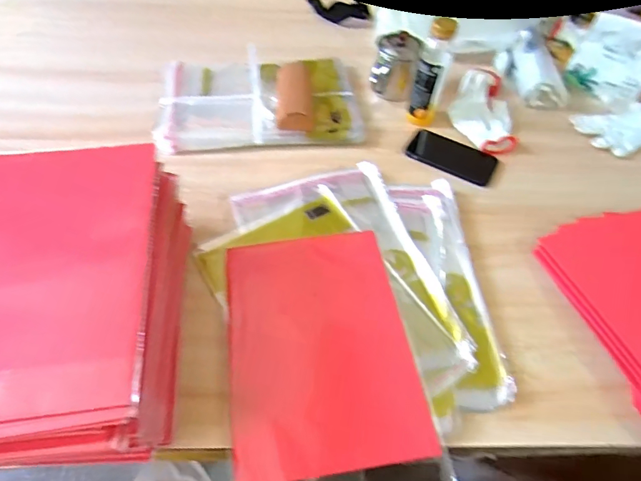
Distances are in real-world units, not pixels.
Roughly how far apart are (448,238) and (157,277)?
39.4cm

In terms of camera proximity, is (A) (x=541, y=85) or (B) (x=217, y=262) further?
(A) (x=541, y=85)

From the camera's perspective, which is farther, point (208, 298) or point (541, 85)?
point (541, 85)

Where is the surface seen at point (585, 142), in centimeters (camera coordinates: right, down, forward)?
(46.4, -17.1, 76.0)

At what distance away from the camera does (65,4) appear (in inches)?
35.72

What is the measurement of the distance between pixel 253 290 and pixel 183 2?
0.78 meters

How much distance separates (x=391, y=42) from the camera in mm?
798

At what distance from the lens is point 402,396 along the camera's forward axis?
50.1 centimetres

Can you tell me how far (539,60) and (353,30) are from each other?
1.271 feet

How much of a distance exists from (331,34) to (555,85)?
478 mm

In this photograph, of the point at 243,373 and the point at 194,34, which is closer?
the point at 243,373

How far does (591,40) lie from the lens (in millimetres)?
823

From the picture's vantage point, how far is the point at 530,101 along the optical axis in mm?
803

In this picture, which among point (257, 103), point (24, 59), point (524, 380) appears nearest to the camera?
point (524, 380)

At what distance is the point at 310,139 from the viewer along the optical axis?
28.82 inches

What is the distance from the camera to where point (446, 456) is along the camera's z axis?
0.44 meters

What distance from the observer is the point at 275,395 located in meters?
0.51

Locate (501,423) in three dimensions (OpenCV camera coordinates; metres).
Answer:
(0.194, 0.196, 0.464)

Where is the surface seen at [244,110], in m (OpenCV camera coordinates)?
(-0.136, -0.234, 0.778)

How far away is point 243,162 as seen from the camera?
692mm

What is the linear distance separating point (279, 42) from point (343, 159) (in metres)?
0.44

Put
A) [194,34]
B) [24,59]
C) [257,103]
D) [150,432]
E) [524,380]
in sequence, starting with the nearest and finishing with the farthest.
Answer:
[150,432] < [524,380] < [257,103] < [24,59] < [194,34]

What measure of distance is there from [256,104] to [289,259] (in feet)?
1.08
